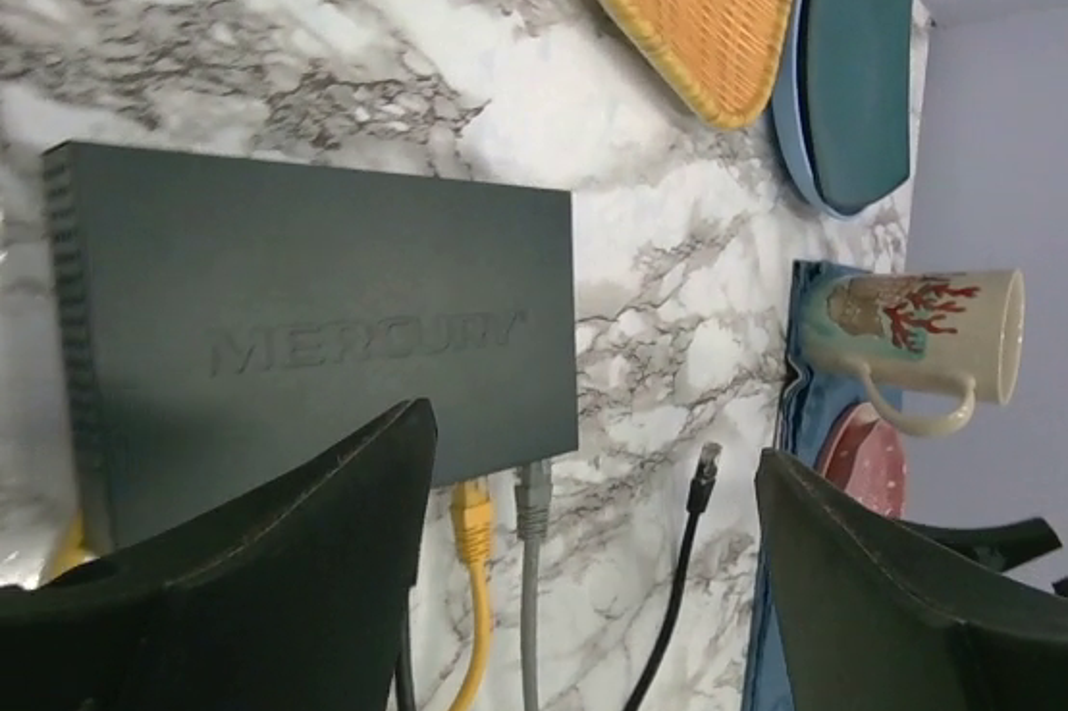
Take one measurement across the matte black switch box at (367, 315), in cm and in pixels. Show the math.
Physical size ~ 15.6 cm
Endpoints: (64, 349), (570, 293)
Size in pixels = sqrt((570 - 64)**2 + (349 - 293)**2) = 509 px
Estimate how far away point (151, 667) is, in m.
0.061
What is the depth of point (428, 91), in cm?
26.9
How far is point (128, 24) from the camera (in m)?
0.191
